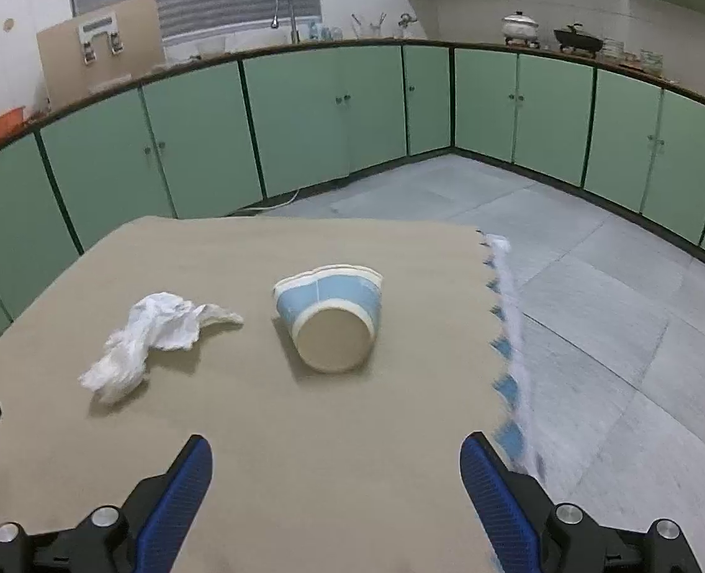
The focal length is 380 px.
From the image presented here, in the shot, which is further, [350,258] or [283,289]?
[350,258]

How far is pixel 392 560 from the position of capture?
14.7 centimetres

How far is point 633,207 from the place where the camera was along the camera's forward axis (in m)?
1.561

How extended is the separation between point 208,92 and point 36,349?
1407mm

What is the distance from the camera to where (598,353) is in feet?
2.978

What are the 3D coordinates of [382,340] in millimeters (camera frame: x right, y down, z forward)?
(22, 39, 274)

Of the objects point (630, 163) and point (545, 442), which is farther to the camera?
point (630, 163)

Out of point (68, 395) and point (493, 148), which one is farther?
point (493, 148)

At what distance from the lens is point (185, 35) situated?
1573 millimetres

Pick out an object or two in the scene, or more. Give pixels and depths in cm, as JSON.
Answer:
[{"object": "tissue", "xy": [150, 341], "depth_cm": 26.3}, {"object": "cup", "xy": [333, 316], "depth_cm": 23.5}]

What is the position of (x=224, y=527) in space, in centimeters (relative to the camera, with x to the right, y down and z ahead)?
(-6.8, 12.6, 16.5)

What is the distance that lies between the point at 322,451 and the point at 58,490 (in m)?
0.192

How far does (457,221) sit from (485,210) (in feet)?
0.673

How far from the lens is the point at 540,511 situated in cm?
7.0

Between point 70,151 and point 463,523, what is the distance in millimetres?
1608

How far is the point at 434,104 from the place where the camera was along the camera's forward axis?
2163 mm

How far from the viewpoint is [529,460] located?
18.1 cm

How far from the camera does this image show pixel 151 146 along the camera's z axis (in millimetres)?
1319
